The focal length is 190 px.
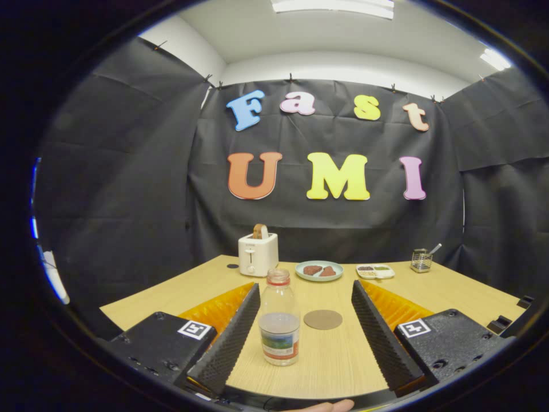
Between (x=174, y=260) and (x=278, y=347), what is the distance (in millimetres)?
925

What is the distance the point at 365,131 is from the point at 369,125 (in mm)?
69

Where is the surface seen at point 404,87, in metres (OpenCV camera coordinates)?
(1.010, -1.181, 0.960)

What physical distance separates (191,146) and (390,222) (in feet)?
4.282

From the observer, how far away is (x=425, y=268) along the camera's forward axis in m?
0.558

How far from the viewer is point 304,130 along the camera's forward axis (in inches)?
40.26

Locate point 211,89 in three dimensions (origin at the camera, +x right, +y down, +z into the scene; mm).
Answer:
(-559, -1077, 1180)

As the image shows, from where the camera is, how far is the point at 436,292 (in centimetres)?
35.7

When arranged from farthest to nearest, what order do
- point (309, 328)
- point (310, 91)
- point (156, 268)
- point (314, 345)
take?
point (310, 91) → point (156, 268) → point (309, 328) → point (314, 345)

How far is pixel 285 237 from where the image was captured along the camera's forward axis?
3.088ft

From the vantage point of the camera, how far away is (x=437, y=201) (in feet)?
2.708

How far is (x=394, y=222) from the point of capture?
2.834 ft

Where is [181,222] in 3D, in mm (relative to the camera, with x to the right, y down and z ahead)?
(-544, 101, 994)

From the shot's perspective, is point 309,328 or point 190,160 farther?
point 190,160

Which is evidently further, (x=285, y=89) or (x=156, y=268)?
(x=285, y=89)

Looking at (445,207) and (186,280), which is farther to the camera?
(445,207)

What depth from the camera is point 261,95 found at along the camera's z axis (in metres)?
1.113

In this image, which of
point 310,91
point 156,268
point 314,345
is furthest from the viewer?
point 310,91

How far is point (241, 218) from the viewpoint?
0.997 m

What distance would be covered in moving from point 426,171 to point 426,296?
90.2 cm

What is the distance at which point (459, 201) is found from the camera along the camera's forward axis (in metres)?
0.768

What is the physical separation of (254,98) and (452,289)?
1.611 meters

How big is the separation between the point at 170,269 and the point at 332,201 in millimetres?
986
